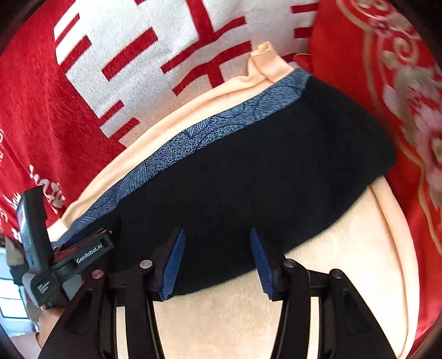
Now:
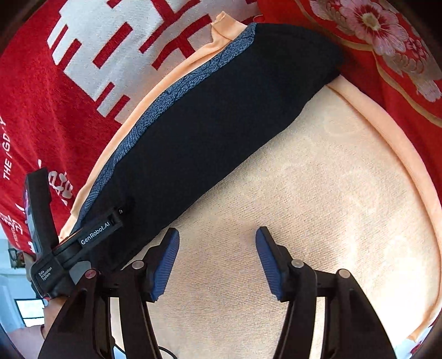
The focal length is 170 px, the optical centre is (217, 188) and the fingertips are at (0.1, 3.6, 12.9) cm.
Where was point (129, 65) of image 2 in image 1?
[145, 84]
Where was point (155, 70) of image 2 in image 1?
[175, 96]
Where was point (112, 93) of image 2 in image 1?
[120, 113]
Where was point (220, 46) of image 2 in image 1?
[254, 83]
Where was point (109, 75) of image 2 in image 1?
[119, 92]
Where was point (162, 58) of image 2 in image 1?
[186, 83]
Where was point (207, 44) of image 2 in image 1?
[240, 76]
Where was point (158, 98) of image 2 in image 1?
[175, 138]
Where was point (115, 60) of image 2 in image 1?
[129, 74]
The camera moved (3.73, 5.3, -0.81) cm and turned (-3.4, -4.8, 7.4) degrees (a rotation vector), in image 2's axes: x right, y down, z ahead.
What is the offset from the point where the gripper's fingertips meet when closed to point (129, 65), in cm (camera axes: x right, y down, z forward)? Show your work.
Match in image 1: (145, 84)
Lens distortion: too large to triangulate
Depth ~ 16.8 cm
Right of the camera ~ -12.5 cm
Down from the camera ~ -17.4 cm
Offset = (right, down, depth) - fingertips = (-12.5, -17.4, 16.8) - (0.1, 3.6, 12.9) = (-12.6, -21.0, 3.9) cm
Would the fingertips close on that exact spot? no
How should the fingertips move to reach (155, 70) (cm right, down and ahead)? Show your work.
Match in image 1: (175, 96)
Lens distortion: too large to triangulate
Depth ~ 19.2 cm
Right of the camera ~ -9.1 cm
Down from the camera ~ -17.3 cm
Offset = (right, down, depth) - fingertips = (-9.1, -17.3, 19.2) - (0.1, 3.6, 12.9) = (-9.2, -20.9, 6.3) cm
Would the fingertips close on that exact spot? no
